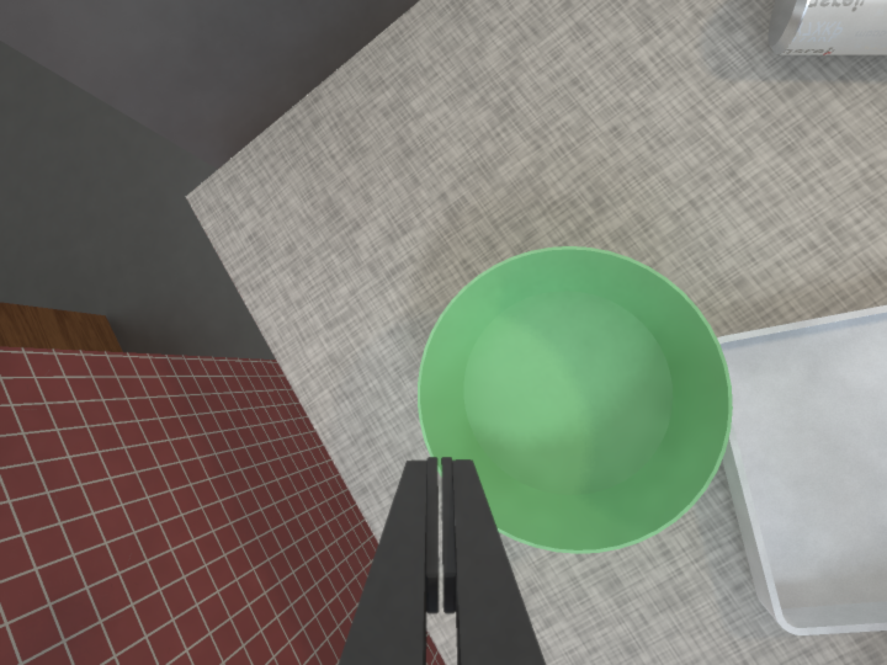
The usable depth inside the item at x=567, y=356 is 2.6in.
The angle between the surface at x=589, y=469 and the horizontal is 0 deg.
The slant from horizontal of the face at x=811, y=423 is 0 deg.
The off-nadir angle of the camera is 15 deg.
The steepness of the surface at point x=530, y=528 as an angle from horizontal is 86 deg.
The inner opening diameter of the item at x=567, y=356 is 5.9in.
